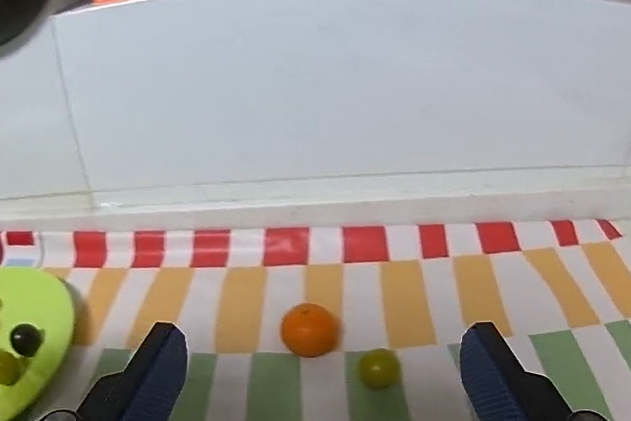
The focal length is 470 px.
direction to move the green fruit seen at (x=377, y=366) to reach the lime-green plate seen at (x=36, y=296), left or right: left
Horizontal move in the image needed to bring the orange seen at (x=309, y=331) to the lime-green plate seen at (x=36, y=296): left.
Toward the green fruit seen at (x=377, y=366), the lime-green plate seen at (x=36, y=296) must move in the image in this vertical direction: down.
